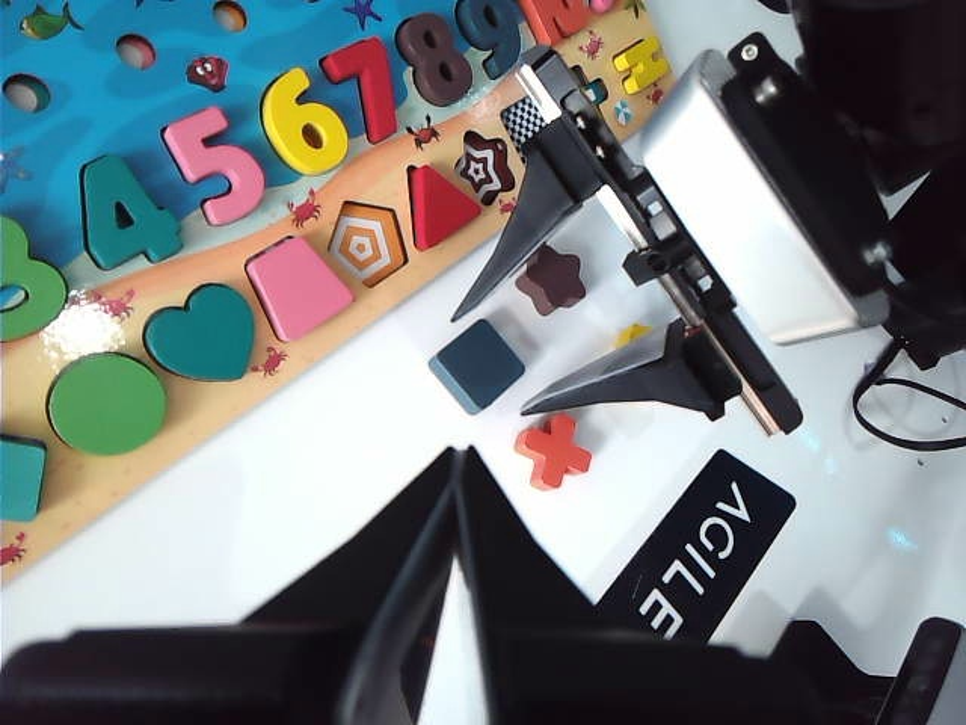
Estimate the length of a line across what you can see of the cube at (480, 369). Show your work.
Physical span ≈ 3.0 cm
Edges: (455, 340), (502, 395)
Span in the image = √((502 − 455)² + (395 − 340)²) = 72 px
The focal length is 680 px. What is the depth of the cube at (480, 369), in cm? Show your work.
Depth = focal length × physical span / span in the image = 680 × 3.0 / 72 = 28.3 cm
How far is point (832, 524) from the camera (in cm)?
47.1
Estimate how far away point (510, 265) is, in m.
0.252
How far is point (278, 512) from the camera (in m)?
0.280
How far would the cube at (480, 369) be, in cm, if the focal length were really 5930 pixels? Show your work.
Depth = focal length × physical span / span in the image = 5930 × 3.0 / 72 = 247.1 cm
